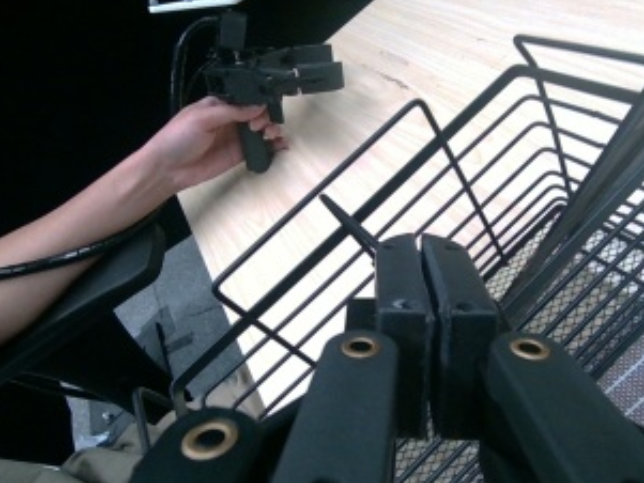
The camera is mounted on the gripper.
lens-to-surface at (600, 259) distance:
238 millimetres
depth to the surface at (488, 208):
317 millimetres
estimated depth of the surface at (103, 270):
469 millimetres
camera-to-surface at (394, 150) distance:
405 millimetres
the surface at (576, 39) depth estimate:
362 millimetres
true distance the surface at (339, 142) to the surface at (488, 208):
190 millimetres
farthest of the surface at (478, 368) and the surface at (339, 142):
the surface at (339, 142)
